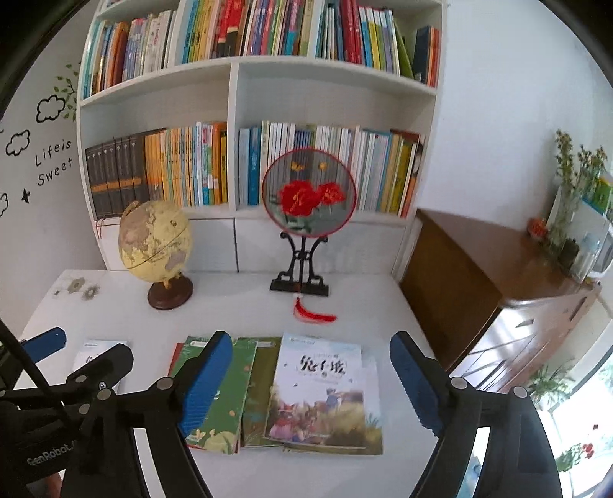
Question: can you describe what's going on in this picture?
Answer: a robot's dark gripper arms reach in over a white desk with a globe, a round decorative fan on a stand and a few books laid flat. behind the desk is a white shelf packed with books, and a brown wooden cabinet stands to the right. the wall on the left has lettering and little cloud drawings on it.

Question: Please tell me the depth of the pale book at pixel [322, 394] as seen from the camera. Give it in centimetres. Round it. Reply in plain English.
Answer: Its depth is about 37 cm.

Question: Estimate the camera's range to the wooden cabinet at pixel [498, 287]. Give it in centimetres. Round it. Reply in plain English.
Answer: Estimated at 33 cm.

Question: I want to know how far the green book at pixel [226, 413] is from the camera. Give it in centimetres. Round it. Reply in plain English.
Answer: Close to 32 cm.

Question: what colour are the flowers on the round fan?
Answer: red

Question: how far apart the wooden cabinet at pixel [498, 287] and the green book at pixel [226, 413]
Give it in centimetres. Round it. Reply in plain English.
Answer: The distance is about 51 cm.

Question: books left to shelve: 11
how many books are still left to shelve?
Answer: 11 books

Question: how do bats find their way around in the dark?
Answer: many bats make high-pitched calls and listen for the echoes.

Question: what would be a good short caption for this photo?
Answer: robot gripper at a book-filled desk

